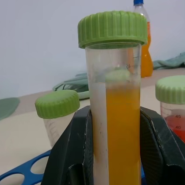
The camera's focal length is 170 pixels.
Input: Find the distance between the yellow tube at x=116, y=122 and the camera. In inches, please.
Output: I'd say 3.2 inches.
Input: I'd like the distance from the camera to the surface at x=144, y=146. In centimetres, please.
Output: Close to 8.0 centimetres.
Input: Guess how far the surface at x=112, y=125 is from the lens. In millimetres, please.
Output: Looks like 82 millimetres.
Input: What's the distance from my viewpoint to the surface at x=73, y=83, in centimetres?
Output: Around 48.0 centimetres.
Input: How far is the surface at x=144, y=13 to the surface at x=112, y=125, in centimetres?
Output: Just about 54.6 centimetres.
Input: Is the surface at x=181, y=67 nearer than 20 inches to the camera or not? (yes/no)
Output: No.
